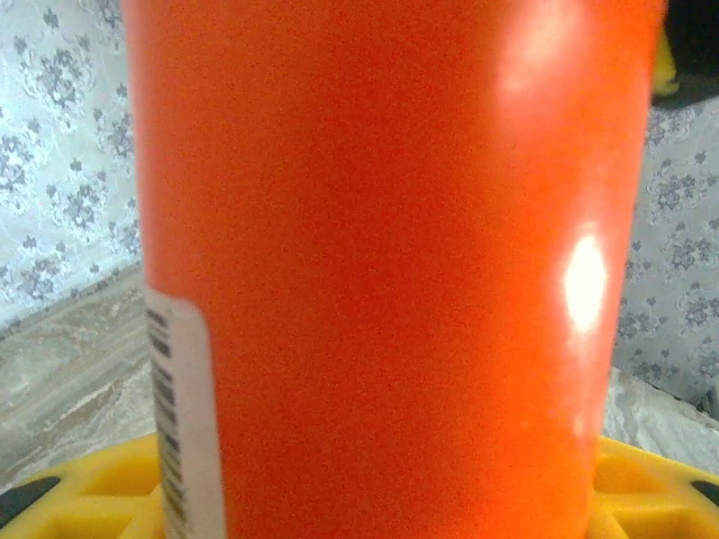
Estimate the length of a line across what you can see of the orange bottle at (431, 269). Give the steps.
Real size ≈ 5.4 cm
Edges: (145, 269), (621, 269)
Size in pixels = 621 - 145 = 476 px
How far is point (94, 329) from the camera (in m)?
0.46
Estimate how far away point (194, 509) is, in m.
0.05
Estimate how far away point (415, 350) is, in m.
0.04
